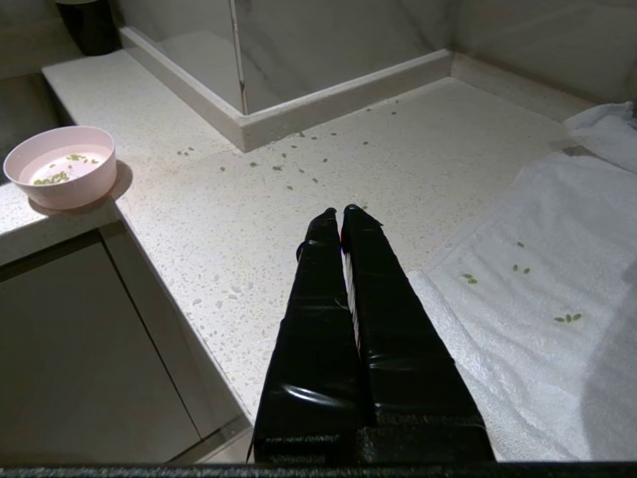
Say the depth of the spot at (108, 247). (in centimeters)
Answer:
57.3
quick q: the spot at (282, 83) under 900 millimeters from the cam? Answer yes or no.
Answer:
yes
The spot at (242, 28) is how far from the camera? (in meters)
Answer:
0.499
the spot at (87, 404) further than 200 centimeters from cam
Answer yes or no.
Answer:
no
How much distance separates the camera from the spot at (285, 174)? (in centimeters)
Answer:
54.1
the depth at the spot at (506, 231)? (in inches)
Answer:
17.9
